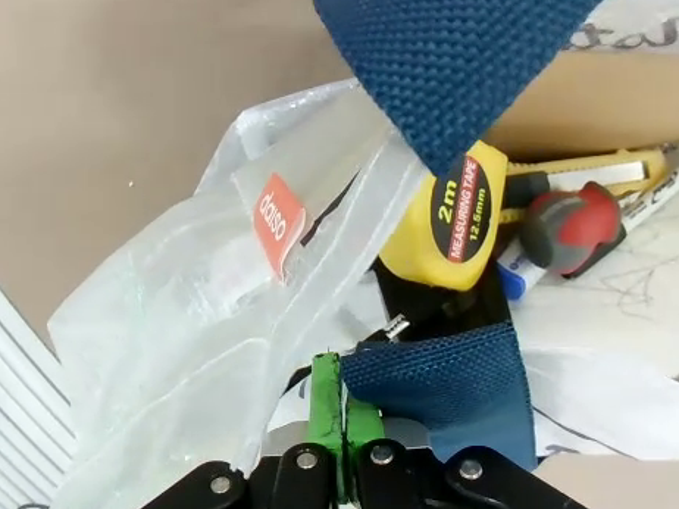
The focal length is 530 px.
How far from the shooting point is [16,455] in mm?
571

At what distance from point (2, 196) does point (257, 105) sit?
156 mm

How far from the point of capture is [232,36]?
0.828 feet

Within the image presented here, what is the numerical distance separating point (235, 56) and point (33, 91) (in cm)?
11.2

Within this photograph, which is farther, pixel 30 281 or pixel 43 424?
pixel 43 424

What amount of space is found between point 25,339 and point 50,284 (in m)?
0.298

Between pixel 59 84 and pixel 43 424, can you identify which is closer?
pixel 59 84

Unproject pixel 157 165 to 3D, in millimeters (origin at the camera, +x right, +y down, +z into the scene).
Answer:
(-96, -48, 270)

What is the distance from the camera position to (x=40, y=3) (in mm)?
227

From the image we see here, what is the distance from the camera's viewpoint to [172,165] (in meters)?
0.272

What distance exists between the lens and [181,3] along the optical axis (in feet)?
0.793

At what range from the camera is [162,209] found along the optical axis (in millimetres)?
279

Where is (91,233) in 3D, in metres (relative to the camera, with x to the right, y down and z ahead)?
(-0.138, -0.013, 0.277)

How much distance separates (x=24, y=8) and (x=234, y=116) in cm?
13.2

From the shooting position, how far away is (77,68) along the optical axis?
0.244 m

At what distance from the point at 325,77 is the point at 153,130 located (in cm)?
9.4

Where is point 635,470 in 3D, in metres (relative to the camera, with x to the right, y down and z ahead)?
(0.274, 0.193, 0.409)

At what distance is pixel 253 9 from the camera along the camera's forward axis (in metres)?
0.249

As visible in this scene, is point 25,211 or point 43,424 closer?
point 25,211

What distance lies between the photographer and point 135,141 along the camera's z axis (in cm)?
26.4

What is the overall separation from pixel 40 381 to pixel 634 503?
651 mm
